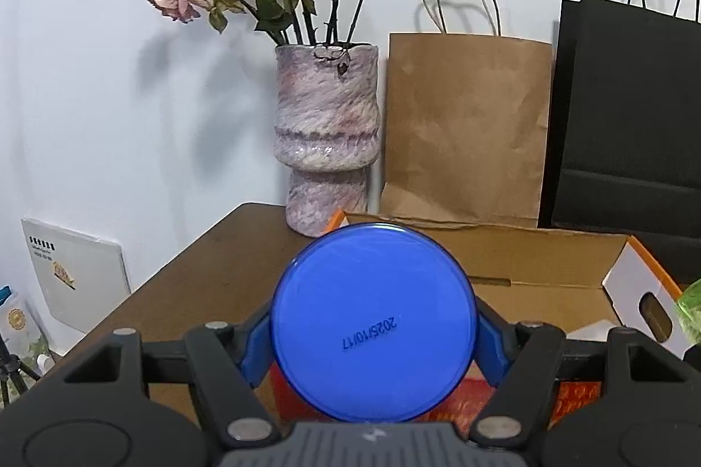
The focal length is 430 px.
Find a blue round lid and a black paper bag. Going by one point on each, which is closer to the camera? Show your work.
Blue round lid: at (373, 312), depth: about 12.2 cm
Black paper bag: at (652, 94), depth: about 39.5 cm
Comparison: 12.2 < 39.5
Answer: blue round lid
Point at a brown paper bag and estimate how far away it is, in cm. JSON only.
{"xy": [468, 99], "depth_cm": 48.9}
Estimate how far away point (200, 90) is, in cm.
62.6
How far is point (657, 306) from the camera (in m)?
0.325
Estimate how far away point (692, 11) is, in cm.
43.0
